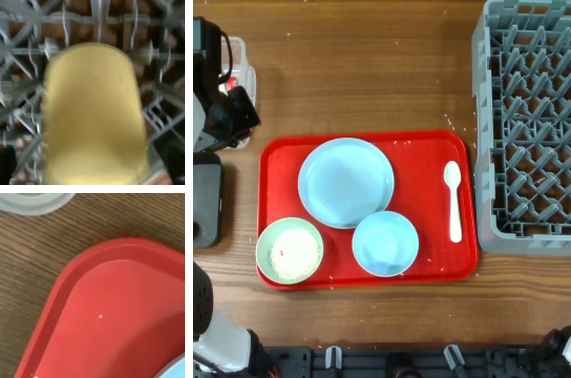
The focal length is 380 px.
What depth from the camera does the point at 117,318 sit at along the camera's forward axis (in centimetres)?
24.7

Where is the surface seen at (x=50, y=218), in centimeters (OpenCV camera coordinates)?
(-2.5, -4.0, 23.1)

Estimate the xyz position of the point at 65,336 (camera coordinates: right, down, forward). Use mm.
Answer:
(-18, 33, 245)

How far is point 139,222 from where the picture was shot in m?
0.240

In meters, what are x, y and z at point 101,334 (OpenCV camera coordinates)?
(0.005, 0.032, 0.248)

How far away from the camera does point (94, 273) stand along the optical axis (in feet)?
0.783

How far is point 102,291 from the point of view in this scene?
0.242 m

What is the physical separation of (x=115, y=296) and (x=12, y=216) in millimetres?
80

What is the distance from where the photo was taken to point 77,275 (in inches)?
9.16

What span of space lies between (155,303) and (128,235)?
4.7 cm

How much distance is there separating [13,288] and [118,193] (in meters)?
0.087

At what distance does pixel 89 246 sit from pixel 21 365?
86 mm

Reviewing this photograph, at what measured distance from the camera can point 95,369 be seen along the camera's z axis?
9.97 inches

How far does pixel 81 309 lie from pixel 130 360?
0.163ft

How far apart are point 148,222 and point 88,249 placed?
0.144 ft

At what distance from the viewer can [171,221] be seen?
24.2 cm

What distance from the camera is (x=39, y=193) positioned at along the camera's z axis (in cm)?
22.4

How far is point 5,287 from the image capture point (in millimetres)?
236
